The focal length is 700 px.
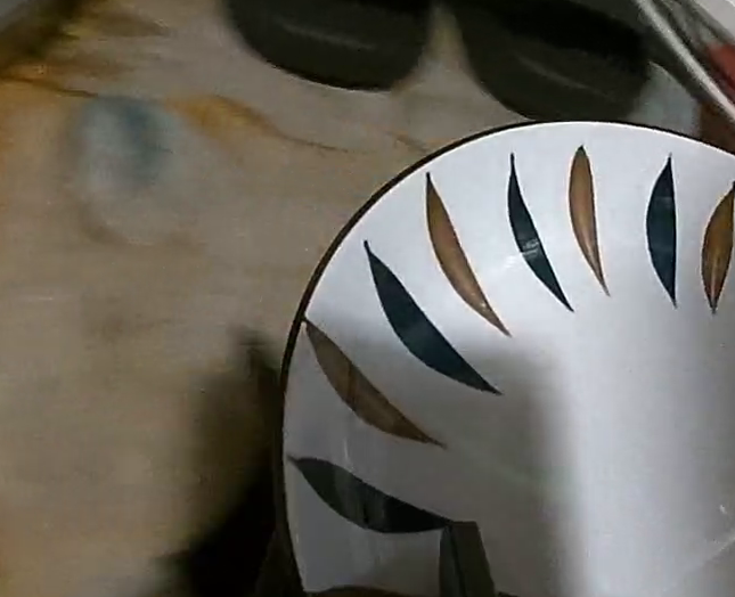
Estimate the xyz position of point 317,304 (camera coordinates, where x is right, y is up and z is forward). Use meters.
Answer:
(-0.009, -0.001, 0.130)

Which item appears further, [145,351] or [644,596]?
[145,351]

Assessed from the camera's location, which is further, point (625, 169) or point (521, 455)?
point (625, 169)

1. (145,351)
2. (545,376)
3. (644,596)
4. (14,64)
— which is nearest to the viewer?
(644,596)

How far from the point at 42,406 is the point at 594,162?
167mm

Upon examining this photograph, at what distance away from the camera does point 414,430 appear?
139 mm

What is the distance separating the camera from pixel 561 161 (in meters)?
0.172

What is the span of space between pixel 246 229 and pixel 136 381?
0.065m

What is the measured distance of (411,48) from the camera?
27.8 centimetres

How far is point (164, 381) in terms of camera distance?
0.655ft

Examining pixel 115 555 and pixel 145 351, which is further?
pixel 145 351

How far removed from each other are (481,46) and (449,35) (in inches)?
1.06

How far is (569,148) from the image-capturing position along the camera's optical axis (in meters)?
0.173

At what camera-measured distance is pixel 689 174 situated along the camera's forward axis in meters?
0.181

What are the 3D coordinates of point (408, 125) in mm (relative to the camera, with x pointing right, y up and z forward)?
(16, 70, 278)

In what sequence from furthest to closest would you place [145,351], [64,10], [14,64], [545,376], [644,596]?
[64,10] → [14,64] → [145,351] → [545,376] → [644,596]

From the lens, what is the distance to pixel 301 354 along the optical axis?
122 millimetres

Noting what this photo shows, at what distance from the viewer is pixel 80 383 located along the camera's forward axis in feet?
0.633

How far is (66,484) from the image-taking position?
6.97 inches

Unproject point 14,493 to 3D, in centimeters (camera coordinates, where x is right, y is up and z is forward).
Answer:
(-9.8, -5.2, 17.2)

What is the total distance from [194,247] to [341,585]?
147 mm

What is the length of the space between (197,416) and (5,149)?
5.00 inches

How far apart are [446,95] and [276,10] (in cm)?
8.1
